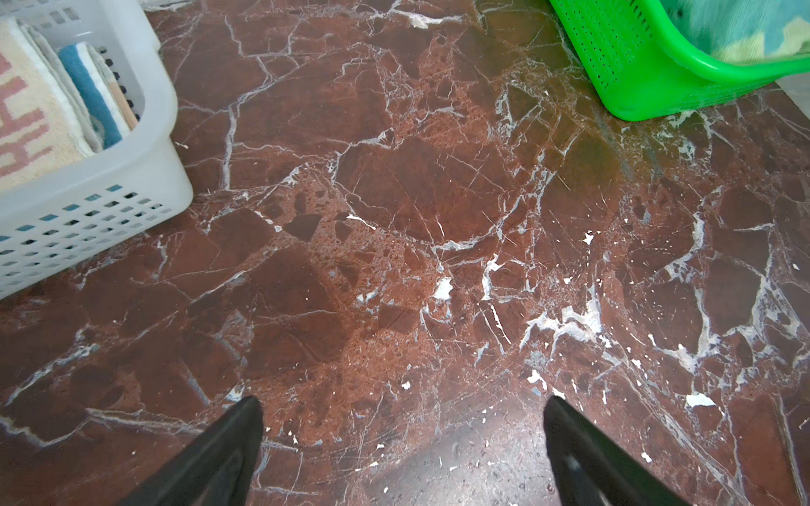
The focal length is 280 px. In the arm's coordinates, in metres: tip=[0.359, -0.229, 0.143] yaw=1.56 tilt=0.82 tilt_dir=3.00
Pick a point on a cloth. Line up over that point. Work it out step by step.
Cloth: at (738, 30)
Spot straight below the gripper: (377, 384)
Offset right in the image ≈ 0.307 m
Offset up in the image ≈ 0.273 m
Image right, in the arm's axes = (cos(yaw), sin(yaw)) = (cos(1.56), sin(1.56)) = (0.011, 1.000)
Image up, in the arm's axes = (-sin(yaw), cos(yaw)) = (-1.000, 0.011)
Move = offset right × image right + offset up × image up = 0.307 × (0.011, 1.000) + 0.273 × (-1.000, 0.011) = (-0.270, 0.310) m
Target = tip + move = (0.359, -0.229) + (-0.270, 0.310) = (0.089, 0.081) m
Distance to move = √((-0.270)² + 0.310²) = 0.411 m
Already lined up (within 0.02 m)? 0.411 ≥ 0.02, so no
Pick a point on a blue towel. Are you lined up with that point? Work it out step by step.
Blue towel: at (82, 62)
Spot straight below the gripper: (377, 384)
Offset right in the image ≈ -0.242 m
Offset up in the image ≈ 0.226 m
Image right, in the arm's axes = (cos(yaw), sin(yaw)) = (cos(1.56), sin(1.56)) = (0.011, 1.000)
Image up, in the arm's axes = (-sin(yaw), cos(yaw)) = (-1.000, 0.011)
Move = offset right × image right + offset up × image up = -0.242 × (0.011, 1.000) + 0.226 × (-1.000, 0.011) = (-0.229, -0.240) m
Target = tip + move = (0.359, -0.229) + (-0.229, -0.240) = (0.130, -0.469) m
Distance to move = √((-0.229)² + (-0.240)²) = 0.332 m
Lined up (within 0.02 m)? 0.332 ≥ 0.02, so no
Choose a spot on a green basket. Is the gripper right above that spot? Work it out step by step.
Green basket: at (654, 76)
Spot straight below the gripper: (377, 384)
Offset right in the image ≈ 0.249 m
Offset up in the image ≈ 0.251 m
Image right, in the arm's axes = (cos(yaw), sin(yaw)) = (cos(1.56), sin(1.56)) = (0.011, 1.000)
Image up, in the arm's axes = (-sin(yaw), cos(yaw)) = (-1.000, 0.011)
Move = offset right × image right + offset up × image up = 0.249 × (0.011, 1.000) + 0.251 × (-1.000, 0.011) = (-0.248, 0.252) m
Target = tip + move = (0.359, -0.229) + (-0.248, 0.252) = (0.111, 0.023) m
Distance to move = √((-0.248)² + 0.252²) = 0.354 m
Lined up (within 0.02 m)? 0.354 ≥ 0.02, so no
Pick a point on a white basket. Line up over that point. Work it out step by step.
White basket: at (71, 213)
Spot straight below the gripper: (377, 384)
Offset right in the image ≈ -0.175 m
Offset up in the image ≈ 0.088 m
Image right, in the arm's axes = (cos(yaw), sin(yaw)) = (cos(1.56), sin(1.56)) = (0.011, 1.000)
Image up, in the arm's axes = (-sin(yaw), cos(yaw)) = (-1.000, 0.011)
Move = offset right × image right + offset up × image up = -0.175 × (0.011, 1.000) + 0.088 × (-1.000, 0.011) = (-0.090, -0.174) m
Target = tip + move = (0.359, -0.229) + (-0.090, -0.174) = (0.269, -0.403) m
Distance to move = √((-0.090)² + (-0.174)²) = 0.196 m
Already lined up (within 0.02 m)? 0.196 ≥ 0.02, so no
